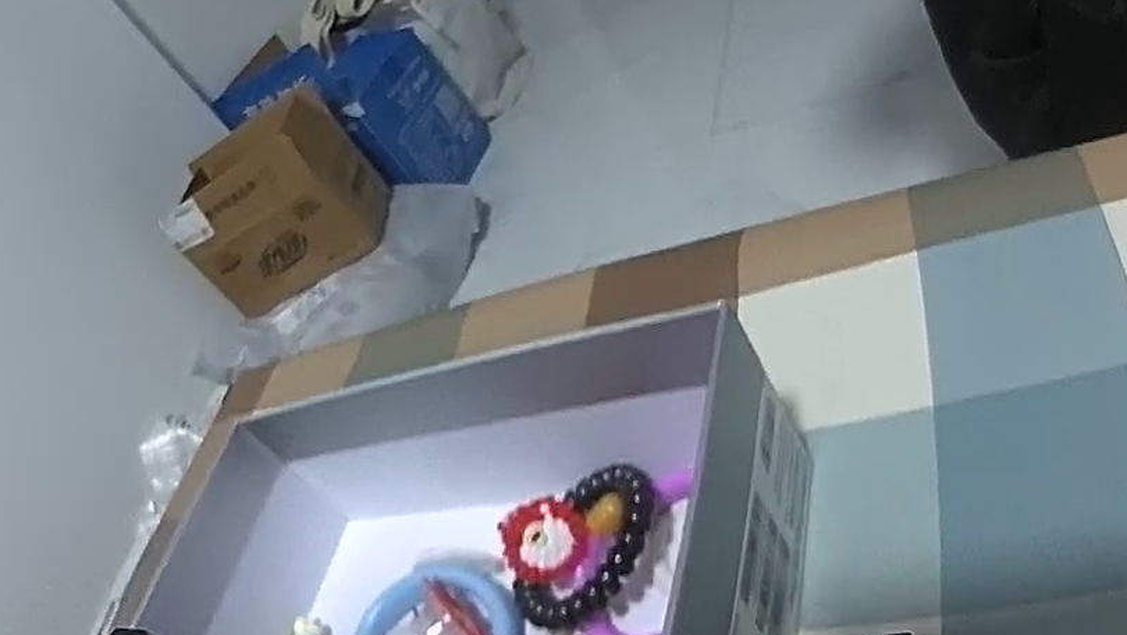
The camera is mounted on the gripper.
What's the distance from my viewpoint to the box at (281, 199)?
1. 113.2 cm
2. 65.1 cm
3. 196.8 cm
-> 1
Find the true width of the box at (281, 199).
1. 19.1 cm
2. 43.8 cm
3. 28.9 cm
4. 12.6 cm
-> 3
